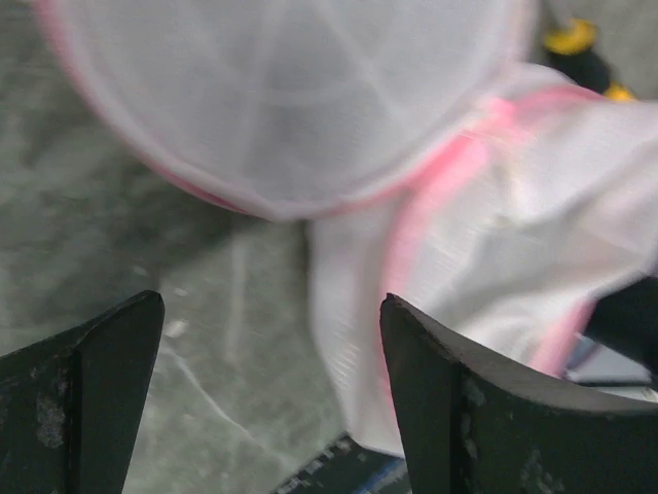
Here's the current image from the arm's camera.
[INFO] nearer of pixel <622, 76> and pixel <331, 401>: pixel <331, 401>
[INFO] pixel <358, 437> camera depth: 7 inches
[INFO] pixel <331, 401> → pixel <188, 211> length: 6 inches
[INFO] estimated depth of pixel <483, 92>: 6 inches
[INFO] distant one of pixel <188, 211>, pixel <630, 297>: pixel <630, 297>
